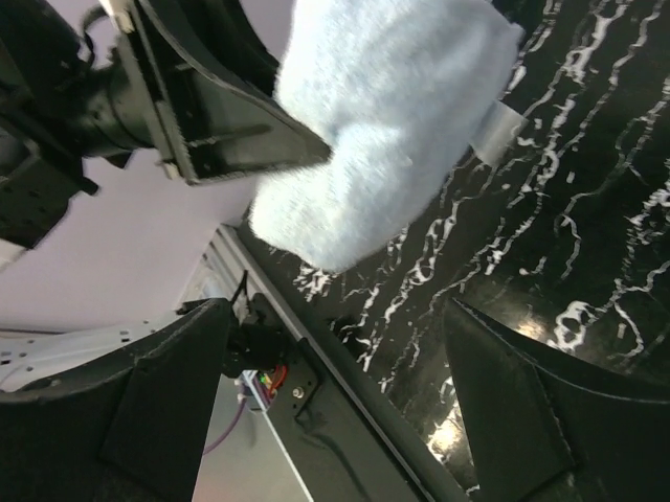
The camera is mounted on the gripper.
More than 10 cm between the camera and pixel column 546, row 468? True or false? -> False
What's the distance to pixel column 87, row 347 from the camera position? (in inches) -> About 16.4 in
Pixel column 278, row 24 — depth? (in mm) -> About 647 mm
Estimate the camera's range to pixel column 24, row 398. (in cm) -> About 6.1 cm
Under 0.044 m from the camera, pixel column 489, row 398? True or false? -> False
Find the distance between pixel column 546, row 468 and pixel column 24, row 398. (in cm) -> About 8.9 cm
